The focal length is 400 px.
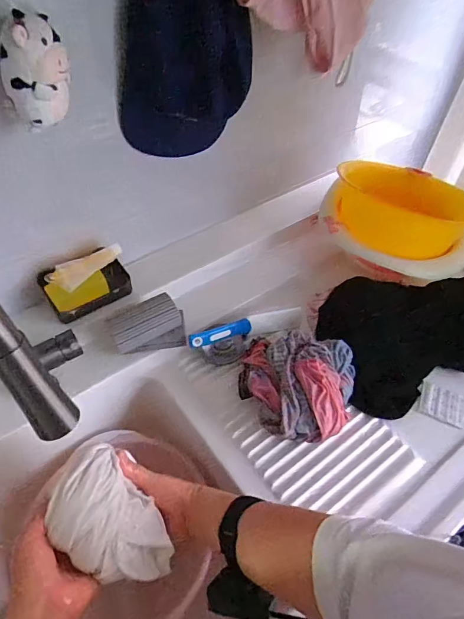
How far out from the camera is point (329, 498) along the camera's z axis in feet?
1.747

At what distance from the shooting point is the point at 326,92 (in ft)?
2.461

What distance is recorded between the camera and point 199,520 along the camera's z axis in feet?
1.594

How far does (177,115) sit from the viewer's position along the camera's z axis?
0.555 meters

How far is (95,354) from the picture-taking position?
1.972ft

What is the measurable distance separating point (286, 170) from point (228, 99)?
0.289m

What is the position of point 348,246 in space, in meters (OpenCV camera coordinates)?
(0.213, -0.116, 0.740)

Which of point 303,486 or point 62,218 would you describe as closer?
point 303,486

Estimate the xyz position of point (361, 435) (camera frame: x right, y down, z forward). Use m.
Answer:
(0.186, 0.180, 0.580)

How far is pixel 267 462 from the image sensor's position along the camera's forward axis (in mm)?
553

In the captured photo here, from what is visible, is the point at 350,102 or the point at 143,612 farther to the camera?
the point at 350,102

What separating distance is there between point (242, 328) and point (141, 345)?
0.169m

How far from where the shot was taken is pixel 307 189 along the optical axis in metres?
0.852

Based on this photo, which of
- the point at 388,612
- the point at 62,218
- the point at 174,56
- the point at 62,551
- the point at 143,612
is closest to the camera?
the point at 388,612

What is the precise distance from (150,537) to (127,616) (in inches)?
9.18

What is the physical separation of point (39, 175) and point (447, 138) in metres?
0.755

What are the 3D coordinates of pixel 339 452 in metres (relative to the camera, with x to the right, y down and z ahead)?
(0.148, 0.197, 0.555)

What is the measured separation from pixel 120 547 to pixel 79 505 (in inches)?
2.33

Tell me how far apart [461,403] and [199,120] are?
566 millimetres

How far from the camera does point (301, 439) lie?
0.557 m

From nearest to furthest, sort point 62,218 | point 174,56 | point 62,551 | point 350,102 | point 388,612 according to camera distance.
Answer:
point 388,612, point 62,551, point 174,56, point 62,218, point 350,102

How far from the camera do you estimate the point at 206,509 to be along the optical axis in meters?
0.489
